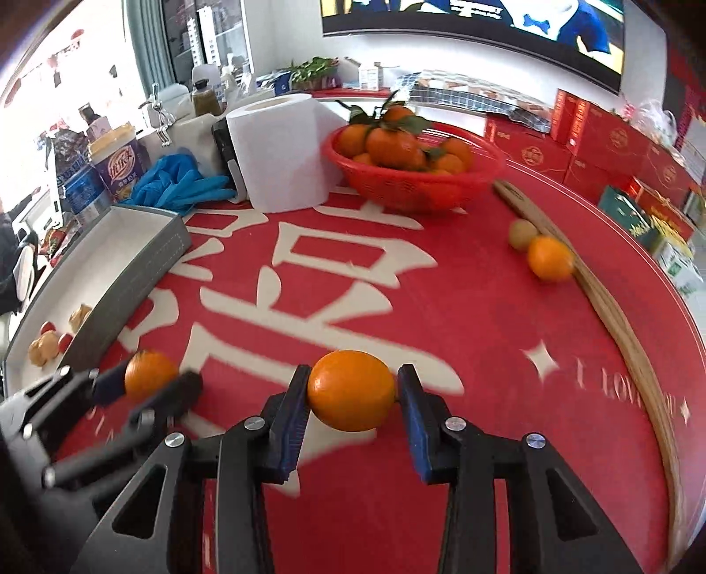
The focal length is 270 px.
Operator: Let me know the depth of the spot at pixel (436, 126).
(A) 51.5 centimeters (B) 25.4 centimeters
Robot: (B)
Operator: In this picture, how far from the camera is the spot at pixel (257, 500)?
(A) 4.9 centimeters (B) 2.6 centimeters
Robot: (A)
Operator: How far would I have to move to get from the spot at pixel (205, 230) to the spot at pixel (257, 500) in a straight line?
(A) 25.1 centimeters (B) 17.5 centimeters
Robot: (A)
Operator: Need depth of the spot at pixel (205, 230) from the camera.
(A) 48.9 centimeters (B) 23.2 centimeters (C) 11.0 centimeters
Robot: (B)
